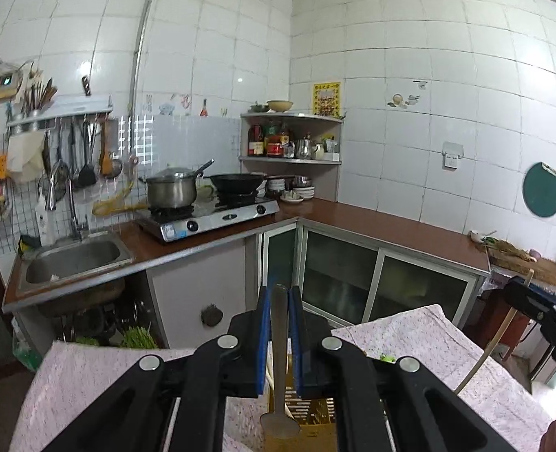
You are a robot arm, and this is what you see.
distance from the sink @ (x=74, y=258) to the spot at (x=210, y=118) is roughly 118.8 cm
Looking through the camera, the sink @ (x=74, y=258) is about 78.8 cm away.
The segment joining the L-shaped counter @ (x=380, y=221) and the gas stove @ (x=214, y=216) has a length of 98.8 cm.
